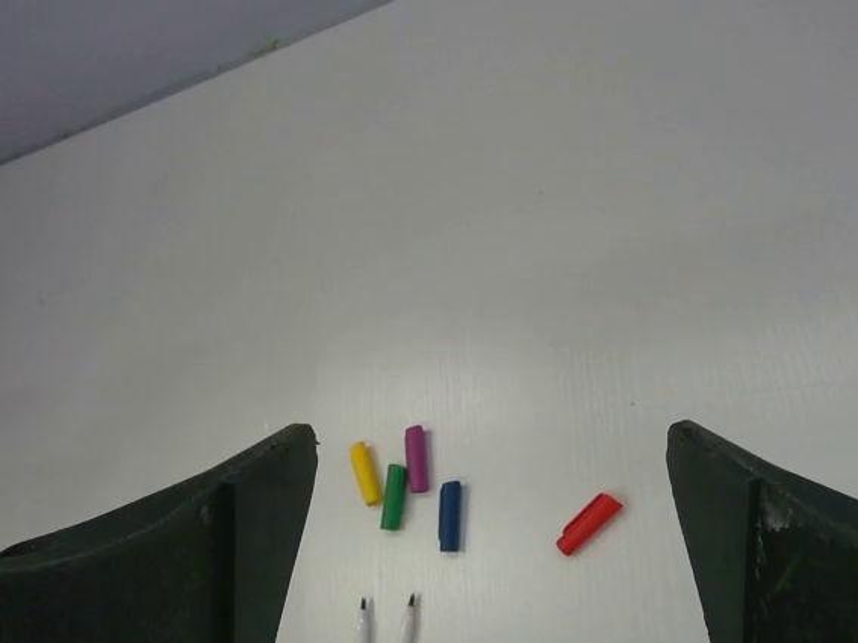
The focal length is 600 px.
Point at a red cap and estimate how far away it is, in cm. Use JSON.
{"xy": [603, 507], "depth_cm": 32.1}
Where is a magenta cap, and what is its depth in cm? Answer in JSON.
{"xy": [415, 445], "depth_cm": 37.8}
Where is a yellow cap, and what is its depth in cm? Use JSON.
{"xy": [360, 460], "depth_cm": 39.0}
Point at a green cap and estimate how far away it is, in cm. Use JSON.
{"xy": [395, 490], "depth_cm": 37.4}
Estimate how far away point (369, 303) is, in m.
0.437
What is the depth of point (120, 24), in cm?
58.7
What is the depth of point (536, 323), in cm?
38.1
